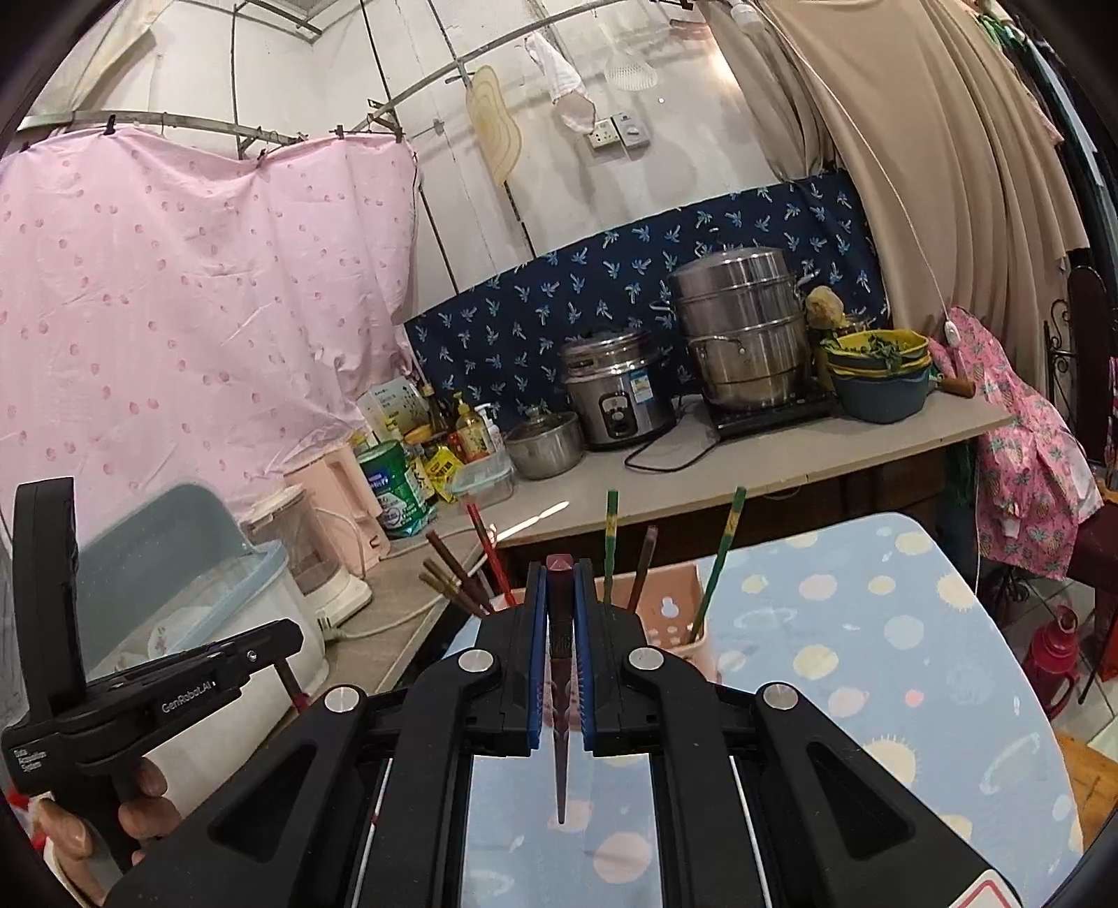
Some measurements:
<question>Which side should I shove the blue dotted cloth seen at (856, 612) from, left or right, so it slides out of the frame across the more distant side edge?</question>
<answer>right</answer>
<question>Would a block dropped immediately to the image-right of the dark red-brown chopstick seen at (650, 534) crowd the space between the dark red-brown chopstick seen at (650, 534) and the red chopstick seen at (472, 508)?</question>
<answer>no</answer>
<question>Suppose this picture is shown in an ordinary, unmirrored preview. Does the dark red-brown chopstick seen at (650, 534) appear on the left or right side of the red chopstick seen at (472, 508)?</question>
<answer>right</answer>
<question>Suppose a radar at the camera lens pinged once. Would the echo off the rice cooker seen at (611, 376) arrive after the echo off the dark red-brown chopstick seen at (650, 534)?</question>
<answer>yes</answer>
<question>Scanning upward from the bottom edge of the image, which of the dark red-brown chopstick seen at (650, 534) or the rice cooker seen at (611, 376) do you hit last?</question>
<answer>the rice cooker</answer>
